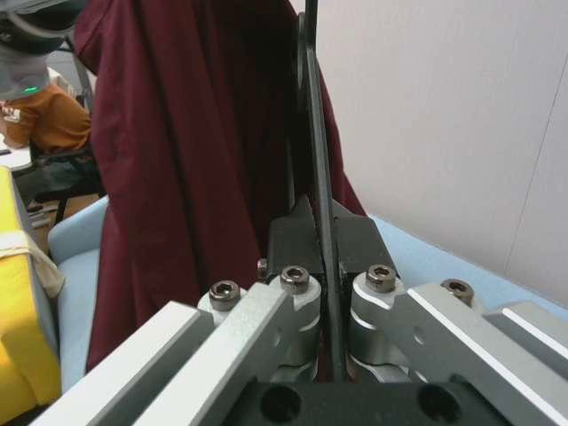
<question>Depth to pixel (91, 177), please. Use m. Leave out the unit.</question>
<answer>1.610</answer>
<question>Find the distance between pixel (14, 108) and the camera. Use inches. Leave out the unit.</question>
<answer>56.3</answer>
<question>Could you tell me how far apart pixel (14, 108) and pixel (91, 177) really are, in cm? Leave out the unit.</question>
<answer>39.4</answer>
